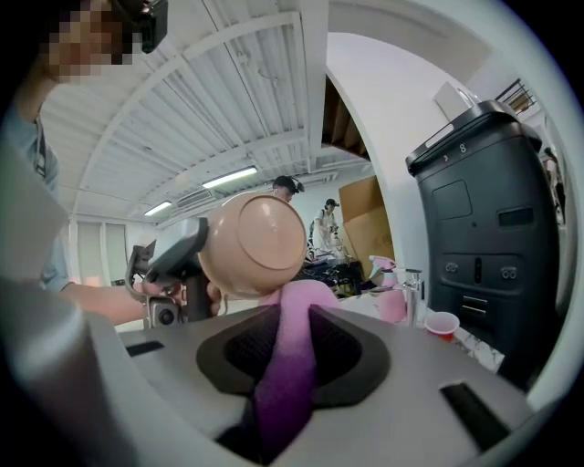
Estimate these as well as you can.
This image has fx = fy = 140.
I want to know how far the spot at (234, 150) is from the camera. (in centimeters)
~212.6 centimeters
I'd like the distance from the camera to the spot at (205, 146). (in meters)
~1.862 meters
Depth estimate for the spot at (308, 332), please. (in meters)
~0.097 meters
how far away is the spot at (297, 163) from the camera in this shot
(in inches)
~120.4 inches
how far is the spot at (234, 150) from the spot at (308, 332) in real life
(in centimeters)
~281.6 centimeters
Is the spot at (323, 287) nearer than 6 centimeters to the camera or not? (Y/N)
N
